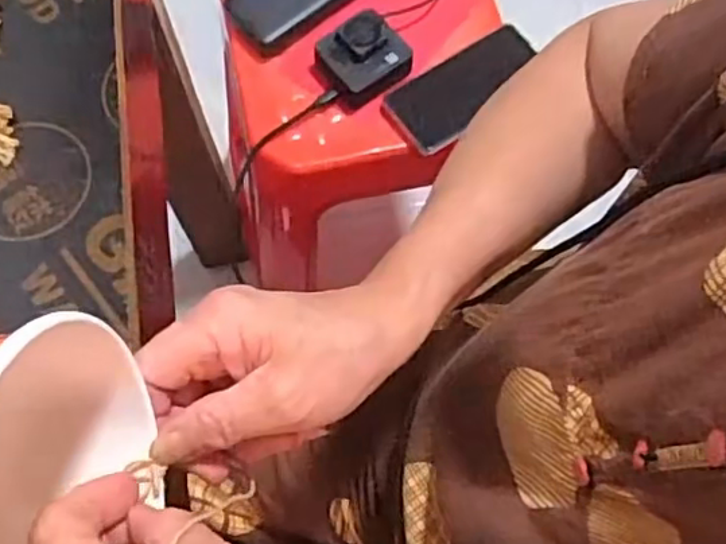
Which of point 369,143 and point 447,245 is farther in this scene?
point 369,143

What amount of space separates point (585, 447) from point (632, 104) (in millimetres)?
164

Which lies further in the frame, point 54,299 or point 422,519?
point 422,519

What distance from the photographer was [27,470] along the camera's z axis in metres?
0.293

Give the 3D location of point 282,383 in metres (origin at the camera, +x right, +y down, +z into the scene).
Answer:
(-0.033, 0.045, 0.302)

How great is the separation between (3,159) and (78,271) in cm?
7.2

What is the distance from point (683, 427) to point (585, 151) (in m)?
0.178

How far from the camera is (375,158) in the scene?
2.509 feet

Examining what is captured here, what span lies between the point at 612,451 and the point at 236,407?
0.481 feet

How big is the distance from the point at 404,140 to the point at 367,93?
63mm

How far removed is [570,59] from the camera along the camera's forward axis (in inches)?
16.23

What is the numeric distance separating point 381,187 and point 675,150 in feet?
1.622

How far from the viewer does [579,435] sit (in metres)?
0.301

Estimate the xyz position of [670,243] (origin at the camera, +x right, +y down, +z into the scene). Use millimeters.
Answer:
(114, -11, 287)

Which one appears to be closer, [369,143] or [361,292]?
[361,292]

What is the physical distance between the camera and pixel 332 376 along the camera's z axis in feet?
1.013

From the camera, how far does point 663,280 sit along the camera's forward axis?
281 millimetres

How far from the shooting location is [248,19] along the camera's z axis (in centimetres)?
79.1

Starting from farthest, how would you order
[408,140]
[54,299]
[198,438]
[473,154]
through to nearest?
1. [408,140]
2. [473,154]
3. [54,299]
4. [198,438]

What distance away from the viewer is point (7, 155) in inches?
14.33

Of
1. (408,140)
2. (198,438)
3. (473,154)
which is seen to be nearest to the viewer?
(198,438)

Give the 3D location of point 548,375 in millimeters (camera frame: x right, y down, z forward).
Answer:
(76, 42, 314)

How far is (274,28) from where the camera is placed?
79.4 centimetres
